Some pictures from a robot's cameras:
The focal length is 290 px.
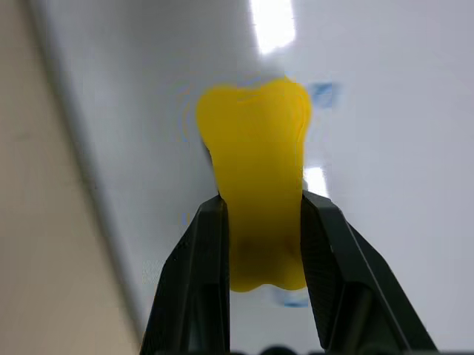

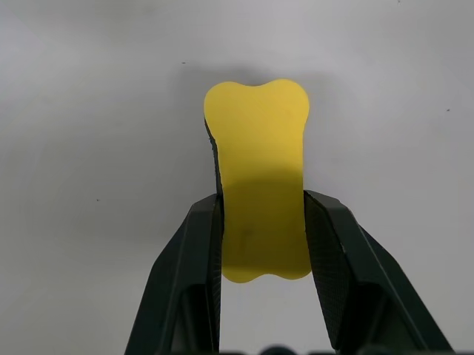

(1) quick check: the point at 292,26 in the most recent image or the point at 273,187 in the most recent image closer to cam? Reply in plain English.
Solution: The nearer to the camera, of the point at 292,26 in the most recent image and the point at 273,187 in the most recent image, is the point at 273,187 in the most recent image.
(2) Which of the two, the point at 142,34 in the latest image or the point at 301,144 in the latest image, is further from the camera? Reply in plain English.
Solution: Out of the point at 142,34 in the latest image and the point at 301,144 in the latest image, the one further from the camera is the point at 142,34 in the latest image.
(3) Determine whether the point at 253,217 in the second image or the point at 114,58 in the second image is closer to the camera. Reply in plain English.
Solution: Between the point at 253,217 in the second image and the point at 114,58 in the second image, the one that comes first in depth is the point at 253,217 in the second image.
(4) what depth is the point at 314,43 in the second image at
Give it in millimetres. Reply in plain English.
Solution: The depth of the point at 314,43 in the second image is 125 mm.
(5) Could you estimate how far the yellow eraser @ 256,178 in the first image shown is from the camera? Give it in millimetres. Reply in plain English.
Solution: The yellow eraser @ 256,178 in the first image shown has a depth from the camera of 86 mm.
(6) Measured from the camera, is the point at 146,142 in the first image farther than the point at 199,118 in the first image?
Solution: Yes.
